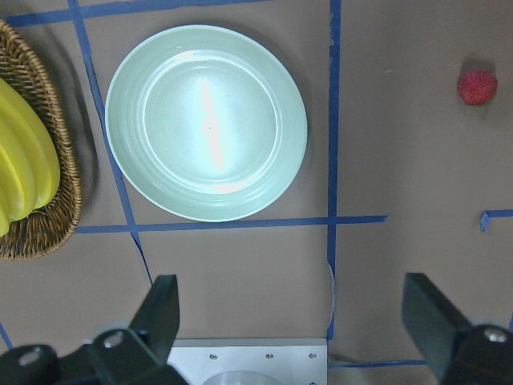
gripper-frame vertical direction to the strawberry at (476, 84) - up
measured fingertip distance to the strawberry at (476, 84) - 11.1 inches
